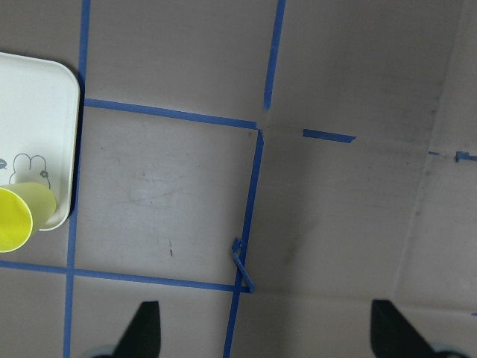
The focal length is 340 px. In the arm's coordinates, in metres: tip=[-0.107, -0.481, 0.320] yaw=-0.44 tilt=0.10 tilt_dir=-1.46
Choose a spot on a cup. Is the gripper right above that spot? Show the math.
Cup: at (27, 203)
Going straight down, the gripper lands at: (236, 177)
Error right in the picture ≈ -0.241 m
Error up in the picture ≈ -0.011 m
Picture right, in the arm's axes = (cos(yaw), sin(yaw)) = (cos(-0.44), sin(-0.44)) = (0.905, -0.426)
Picture up, in the arm's axes = (-sin(yaw), cos(yaw)) = (0.426, 0.905)
Move = error right × picture right + error up × picture up = -0.241 × (0.905, -0.426) + (-0.011) × (0.426, 0.905) = (-0.223, 0.093) m
Goal = tip + move = (-0.107, -0.481) + (-0.223, 0.093) = (-0.330, -0.388) m
Length of the move = √((-0.223)² + 0.093²) = 0.242 m
Lined up (within 0.02 m)? 0.242 ≥ 0.02, so no
